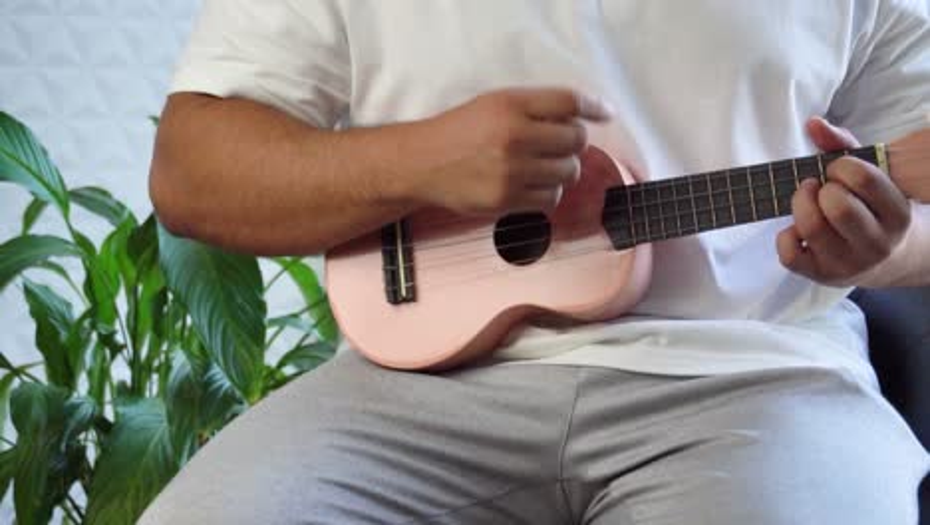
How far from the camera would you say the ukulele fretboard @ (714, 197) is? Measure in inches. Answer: 44.2
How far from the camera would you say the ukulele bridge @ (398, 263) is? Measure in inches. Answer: 48.5
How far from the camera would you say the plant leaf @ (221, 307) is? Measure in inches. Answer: 58.5
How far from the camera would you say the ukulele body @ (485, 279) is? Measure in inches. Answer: 47.4
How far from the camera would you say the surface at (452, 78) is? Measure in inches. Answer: 47.7
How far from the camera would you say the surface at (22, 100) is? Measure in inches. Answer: 75.9
